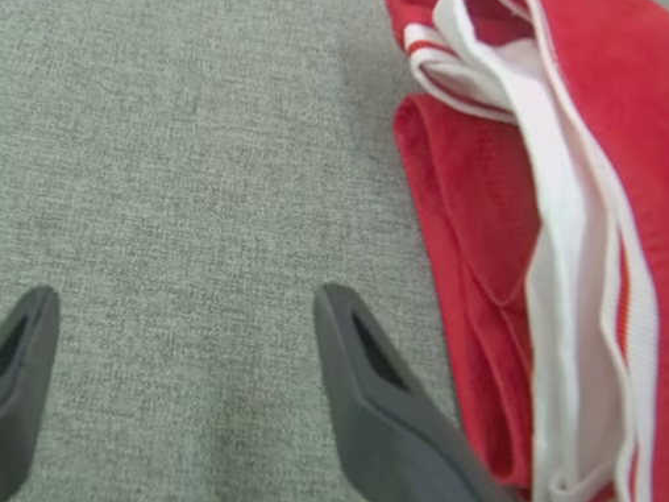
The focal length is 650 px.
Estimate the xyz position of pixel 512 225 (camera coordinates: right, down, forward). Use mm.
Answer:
(41, -5, 168)

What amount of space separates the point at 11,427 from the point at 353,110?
14.6 cm

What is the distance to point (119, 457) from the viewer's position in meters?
0.122

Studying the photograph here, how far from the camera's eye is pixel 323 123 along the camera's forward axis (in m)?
0.190

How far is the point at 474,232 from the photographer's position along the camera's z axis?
0.168 m

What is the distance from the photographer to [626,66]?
16.7cm

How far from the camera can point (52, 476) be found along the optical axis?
0.382 feet

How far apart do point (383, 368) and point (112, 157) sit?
0.102 meters

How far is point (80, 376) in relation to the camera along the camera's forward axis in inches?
5.01

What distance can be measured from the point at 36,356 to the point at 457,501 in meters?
0.058

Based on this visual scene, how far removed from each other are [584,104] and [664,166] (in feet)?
0.071

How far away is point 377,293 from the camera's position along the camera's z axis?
0.528 ft

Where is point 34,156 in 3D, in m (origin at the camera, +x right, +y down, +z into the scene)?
(-0.076, -0.025, 0.153)

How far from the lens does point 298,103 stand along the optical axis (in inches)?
7.54

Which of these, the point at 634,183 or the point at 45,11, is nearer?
the point at 634,183

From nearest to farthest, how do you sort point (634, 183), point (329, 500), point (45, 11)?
point (329, 500), point (634, 183), point (45, 11)

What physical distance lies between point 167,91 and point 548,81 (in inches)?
3.78

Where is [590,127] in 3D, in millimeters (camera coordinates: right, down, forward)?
(55, -27, 159)

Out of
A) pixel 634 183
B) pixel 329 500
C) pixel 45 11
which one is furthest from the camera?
pixel 45 11

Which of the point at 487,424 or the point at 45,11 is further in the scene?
the point at 45,11

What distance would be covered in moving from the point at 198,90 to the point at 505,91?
0.081 m

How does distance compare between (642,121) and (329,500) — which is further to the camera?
(642,121)

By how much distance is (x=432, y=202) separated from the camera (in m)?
0.176
